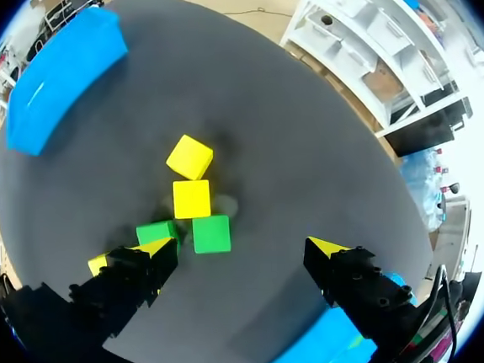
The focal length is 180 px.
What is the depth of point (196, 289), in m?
0.146
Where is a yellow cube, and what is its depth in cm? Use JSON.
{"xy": [189, 158], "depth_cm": 13.7}
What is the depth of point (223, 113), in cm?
17.9
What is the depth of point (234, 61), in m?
0.192
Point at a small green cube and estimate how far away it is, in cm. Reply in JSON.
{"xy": [210, 230], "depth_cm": 13.2}
